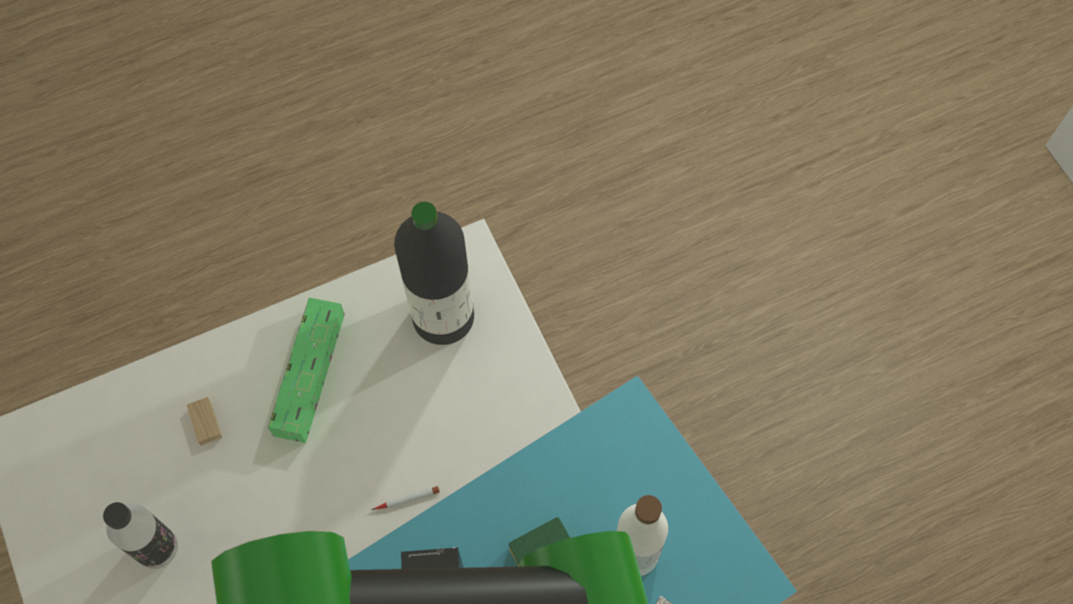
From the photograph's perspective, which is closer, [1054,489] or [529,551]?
[529,551]

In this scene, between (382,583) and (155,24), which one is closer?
(382,583)

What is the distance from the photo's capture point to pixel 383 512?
1667 mm

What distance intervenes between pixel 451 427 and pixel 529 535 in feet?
0.626

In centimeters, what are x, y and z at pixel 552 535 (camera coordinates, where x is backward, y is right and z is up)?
(-162.5, 2.0, -30.0)

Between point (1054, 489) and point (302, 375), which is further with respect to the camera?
point (1054, 489)

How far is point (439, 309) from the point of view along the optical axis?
164.9cm

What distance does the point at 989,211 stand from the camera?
8.502ft

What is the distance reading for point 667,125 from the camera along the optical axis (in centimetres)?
267.9

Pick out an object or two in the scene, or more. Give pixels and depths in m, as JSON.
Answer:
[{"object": "bottle", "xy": [435, 274], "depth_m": 1.554}]

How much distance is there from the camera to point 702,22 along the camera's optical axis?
2.786 metres

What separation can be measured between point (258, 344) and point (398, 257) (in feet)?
1.051

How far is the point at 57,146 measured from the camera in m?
2.667

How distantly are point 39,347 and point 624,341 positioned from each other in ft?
3.770

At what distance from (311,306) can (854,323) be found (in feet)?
3.937

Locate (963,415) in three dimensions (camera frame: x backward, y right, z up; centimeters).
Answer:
(-241.4, 81.5, -21.6)

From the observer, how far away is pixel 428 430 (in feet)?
5.618

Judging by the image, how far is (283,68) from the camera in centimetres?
274.3
